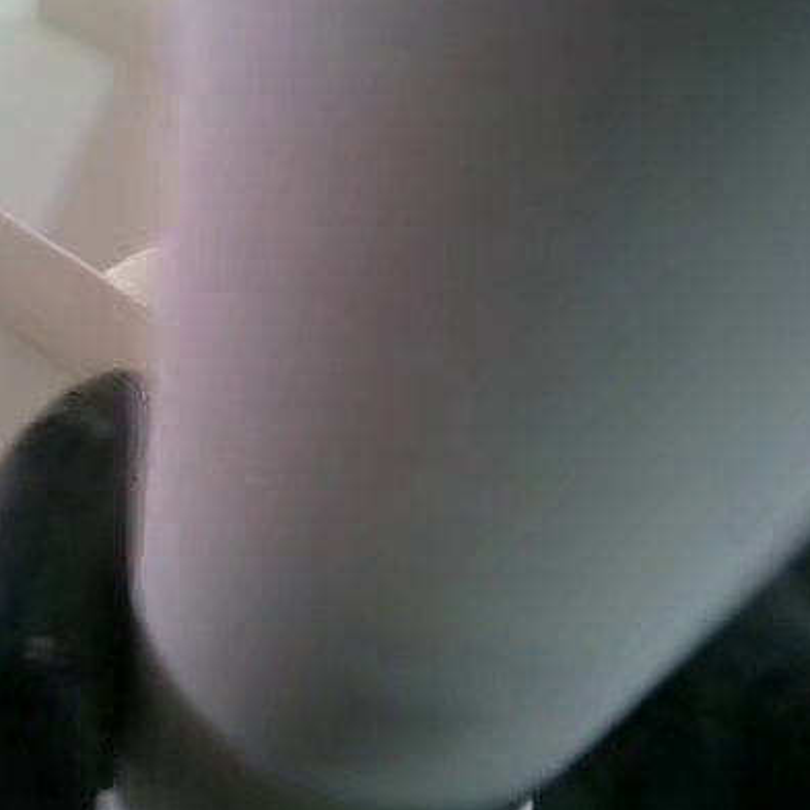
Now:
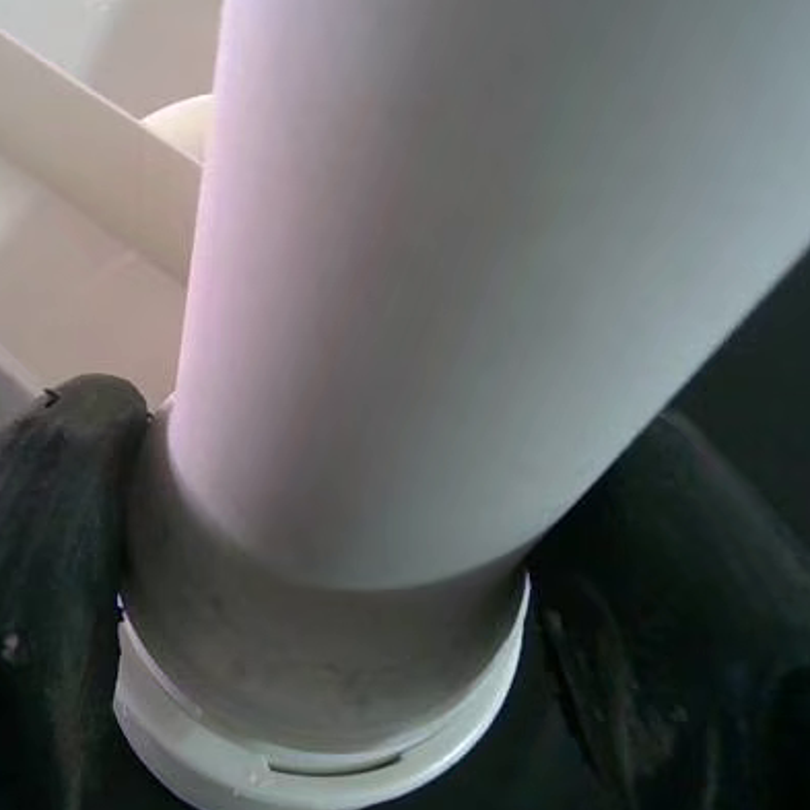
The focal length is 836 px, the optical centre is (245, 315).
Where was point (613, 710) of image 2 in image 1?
on the gripper
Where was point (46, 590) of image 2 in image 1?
on the gripper
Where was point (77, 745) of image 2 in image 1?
on the gripper
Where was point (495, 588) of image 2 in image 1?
on the gripper
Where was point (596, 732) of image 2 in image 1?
on the gripper
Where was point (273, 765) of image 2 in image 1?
out of view
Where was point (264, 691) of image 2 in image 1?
out of view
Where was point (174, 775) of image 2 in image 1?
out of view
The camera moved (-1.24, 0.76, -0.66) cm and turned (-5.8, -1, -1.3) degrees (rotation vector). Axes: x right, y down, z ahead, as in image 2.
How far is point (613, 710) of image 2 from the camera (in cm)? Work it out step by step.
In image 1: it moves with the camera, so can't triangulate
Depth ≈ 6.2 cm
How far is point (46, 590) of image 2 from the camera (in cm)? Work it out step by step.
In image 1: it moves with the camera, so can't triangulate
Depth ≈ 6.0 cm
